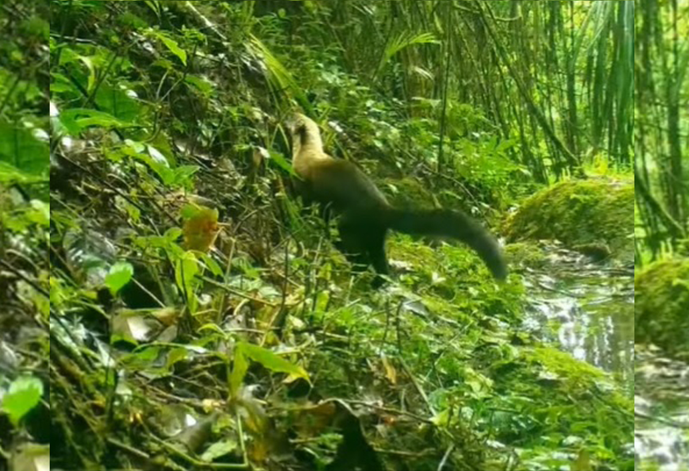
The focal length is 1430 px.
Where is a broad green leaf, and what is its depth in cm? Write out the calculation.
Pixel: (88, 119)
Endpoints: (60, 118), (130, 123)
Span in pixels = √((130 − 60)² + (123 − 118)²) = 70 px
True span ≈ 21.5 cm
Depth = focal length × true span ÷ span in pixels = 1430 × 21.5 ÷ 70 = 439.2 cm
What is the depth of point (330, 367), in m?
4.351
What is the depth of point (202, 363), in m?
4.233
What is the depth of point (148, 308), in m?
4.276
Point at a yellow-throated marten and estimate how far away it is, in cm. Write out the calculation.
Pixel: (375, 206)
Endpoints: (292, 161), (505, 276)
Span in pixels = √((505 − 292)² + (276 − 161)²) = 242 px
True span ≈ 77.5 cm
Depth = focal length × true span ÷ span in pixels = 1430 × 77.5 ÷ 242 = 458.0 cm
